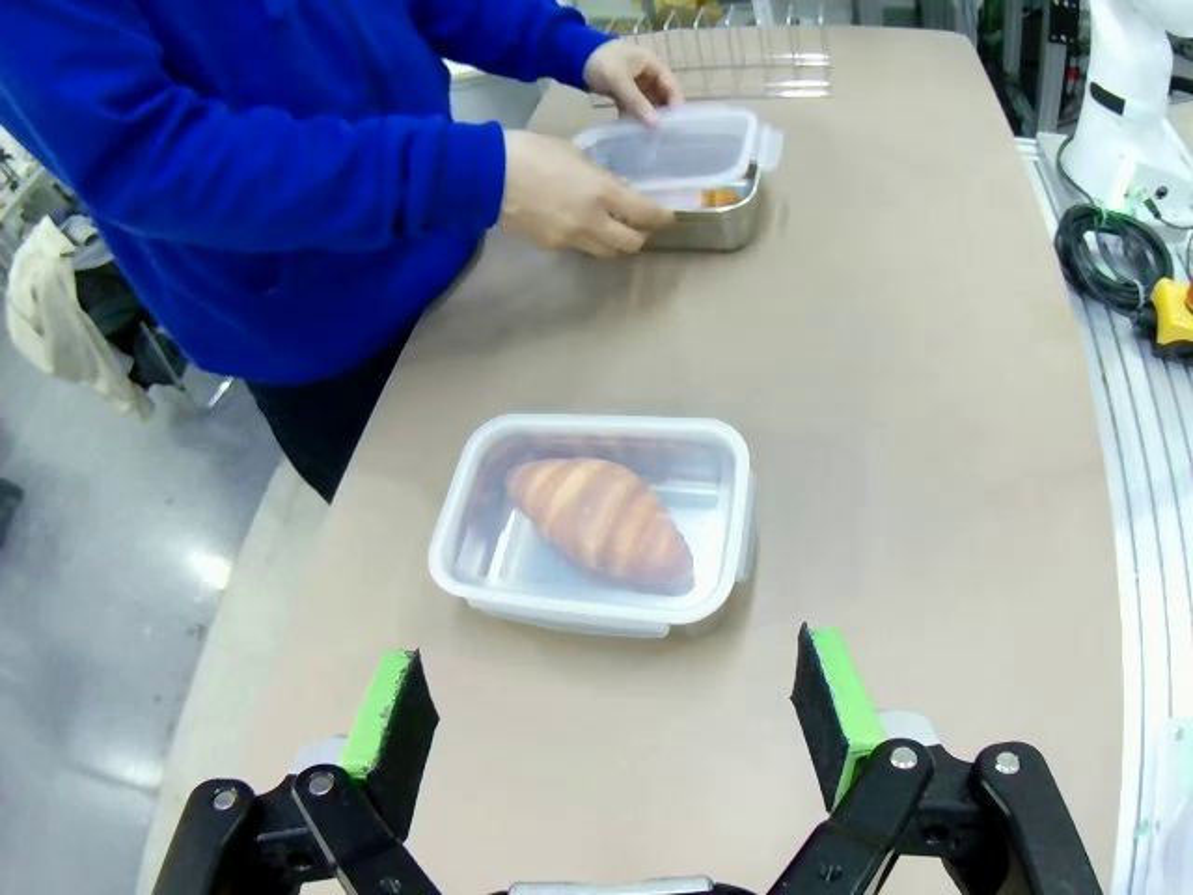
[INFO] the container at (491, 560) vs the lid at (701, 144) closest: the container
